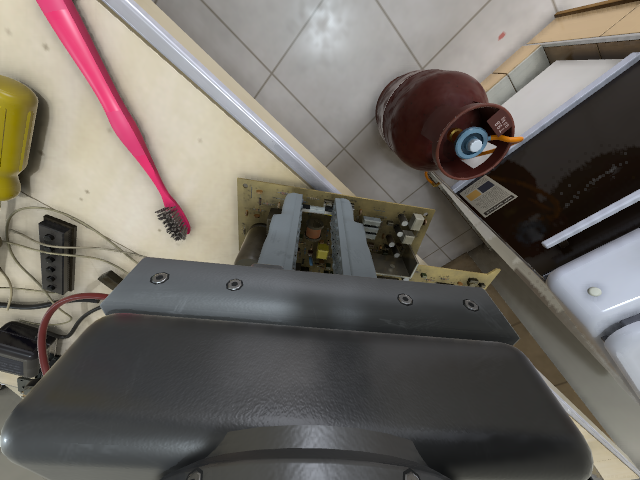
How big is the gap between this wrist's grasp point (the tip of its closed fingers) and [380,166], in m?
1.120

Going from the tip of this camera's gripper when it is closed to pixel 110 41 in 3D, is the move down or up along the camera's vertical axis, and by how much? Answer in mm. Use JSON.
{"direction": "up", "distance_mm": 92}

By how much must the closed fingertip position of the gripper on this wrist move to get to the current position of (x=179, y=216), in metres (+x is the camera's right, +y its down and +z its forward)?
(-0.112, 0.001, 0.036)

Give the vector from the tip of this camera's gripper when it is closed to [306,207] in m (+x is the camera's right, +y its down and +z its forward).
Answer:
(-0.007, -0.001, -0.003)

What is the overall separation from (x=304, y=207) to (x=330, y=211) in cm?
1.7

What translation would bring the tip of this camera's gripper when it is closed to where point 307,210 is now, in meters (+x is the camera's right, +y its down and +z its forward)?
(-0.006, 0.001, -0.002)

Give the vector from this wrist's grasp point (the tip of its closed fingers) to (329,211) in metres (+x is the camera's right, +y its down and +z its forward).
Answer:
(0.008, 0.002, -0.002)

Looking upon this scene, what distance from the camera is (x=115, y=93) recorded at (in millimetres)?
150

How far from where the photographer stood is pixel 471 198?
0.724 meters

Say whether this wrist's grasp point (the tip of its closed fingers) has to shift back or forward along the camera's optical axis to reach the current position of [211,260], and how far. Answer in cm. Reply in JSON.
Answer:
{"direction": "forward", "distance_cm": 7.0}

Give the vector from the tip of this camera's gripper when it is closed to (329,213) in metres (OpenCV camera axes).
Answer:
(0.008, 0.003, -0.001)

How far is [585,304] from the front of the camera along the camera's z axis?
0.426m

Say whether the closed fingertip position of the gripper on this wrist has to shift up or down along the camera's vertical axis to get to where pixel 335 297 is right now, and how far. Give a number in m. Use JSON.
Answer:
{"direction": "down", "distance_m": 0.037}

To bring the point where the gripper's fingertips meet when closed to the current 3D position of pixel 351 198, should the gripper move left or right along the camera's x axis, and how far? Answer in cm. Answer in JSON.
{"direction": "right", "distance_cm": 2.6}

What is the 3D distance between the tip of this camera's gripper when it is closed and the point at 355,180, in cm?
111.9

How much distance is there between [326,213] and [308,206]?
0.041 ft

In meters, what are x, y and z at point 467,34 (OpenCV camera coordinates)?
(0.543, -0.756, 0.903)

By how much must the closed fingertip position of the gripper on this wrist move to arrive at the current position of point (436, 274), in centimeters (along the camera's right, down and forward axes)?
(11.3, 5.3, 7.2)

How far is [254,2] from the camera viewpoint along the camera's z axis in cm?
85.8
